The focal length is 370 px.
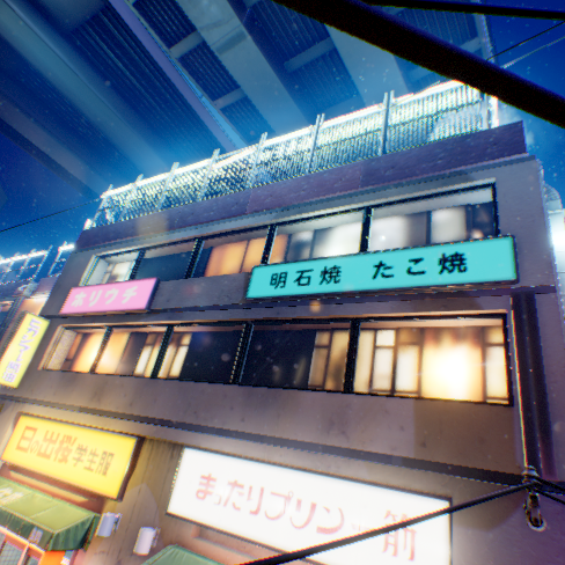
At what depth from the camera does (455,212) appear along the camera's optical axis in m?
8.46

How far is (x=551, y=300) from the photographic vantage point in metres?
6.08

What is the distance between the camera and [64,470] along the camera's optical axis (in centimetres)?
968

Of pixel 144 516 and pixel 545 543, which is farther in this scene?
pixel 144 516

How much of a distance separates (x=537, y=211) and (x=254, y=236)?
7102 mm

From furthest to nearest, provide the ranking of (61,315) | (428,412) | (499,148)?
(61,315), (499,148), (428,412)

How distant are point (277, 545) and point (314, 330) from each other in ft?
14.0

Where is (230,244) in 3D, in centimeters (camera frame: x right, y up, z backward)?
(-164, 118, -1176)

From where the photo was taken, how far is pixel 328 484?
6.41 m

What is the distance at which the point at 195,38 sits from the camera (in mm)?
19646

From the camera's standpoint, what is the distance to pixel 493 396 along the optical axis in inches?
249

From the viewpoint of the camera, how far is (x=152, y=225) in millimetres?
13425

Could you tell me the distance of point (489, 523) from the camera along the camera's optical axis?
5.07 meters

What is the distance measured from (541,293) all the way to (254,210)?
740 centimetres

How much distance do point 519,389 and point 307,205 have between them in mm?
6635

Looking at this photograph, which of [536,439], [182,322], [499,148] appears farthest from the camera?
[182,322]

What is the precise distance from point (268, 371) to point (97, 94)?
23605 mm

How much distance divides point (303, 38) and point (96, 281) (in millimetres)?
15433

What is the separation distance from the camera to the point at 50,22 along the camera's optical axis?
21504 millimetres

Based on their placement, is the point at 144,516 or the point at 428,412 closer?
the point at 428,412

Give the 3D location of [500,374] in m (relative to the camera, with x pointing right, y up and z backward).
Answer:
(3.80, -1.61, -6.45)

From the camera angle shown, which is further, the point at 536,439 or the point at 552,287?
the point at 552,287

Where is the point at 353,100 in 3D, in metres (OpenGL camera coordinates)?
(3.96, 10.15, -20.90)
